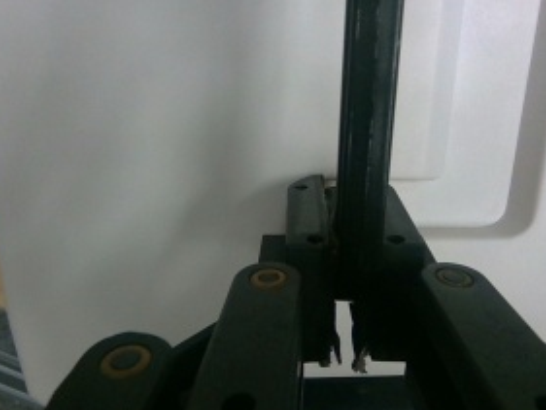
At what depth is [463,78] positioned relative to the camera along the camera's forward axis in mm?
145

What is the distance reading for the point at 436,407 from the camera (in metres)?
0.068

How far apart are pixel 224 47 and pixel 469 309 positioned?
0.107 meters

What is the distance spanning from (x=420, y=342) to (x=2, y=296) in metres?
0.169

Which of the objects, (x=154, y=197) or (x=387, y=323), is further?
(x=154, y=197)

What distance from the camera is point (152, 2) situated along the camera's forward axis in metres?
0.128

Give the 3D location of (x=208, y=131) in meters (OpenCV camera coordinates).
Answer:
(-0.022, -0.026, 0.147)

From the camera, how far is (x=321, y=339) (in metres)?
0.080

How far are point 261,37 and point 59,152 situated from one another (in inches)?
3.09

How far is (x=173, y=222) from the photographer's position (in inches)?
6.36

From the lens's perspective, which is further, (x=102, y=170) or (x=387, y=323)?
(x=102, y=170)

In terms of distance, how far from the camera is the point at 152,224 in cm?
16.1

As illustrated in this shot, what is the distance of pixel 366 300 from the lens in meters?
0.081

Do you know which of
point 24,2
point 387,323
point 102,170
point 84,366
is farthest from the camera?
point 102,170

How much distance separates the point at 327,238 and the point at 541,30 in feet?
0.384

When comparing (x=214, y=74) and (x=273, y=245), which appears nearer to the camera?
(x=273, y=245)

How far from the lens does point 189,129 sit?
14.6 cm

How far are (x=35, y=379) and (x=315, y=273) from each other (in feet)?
0.510

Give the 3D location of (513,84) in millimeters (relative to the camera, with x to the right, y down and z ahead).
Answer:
(87, -44, 147)

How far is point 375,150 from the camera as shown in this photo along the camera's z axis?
76 mm

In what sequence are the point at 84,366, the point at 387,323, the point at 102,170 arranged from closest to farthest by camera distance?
the point at 84,366 < the point at 387,323 < the point at 102,170

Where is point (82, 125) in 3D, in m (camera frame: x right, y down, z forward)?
(-0.063, -0.027, 0.143)
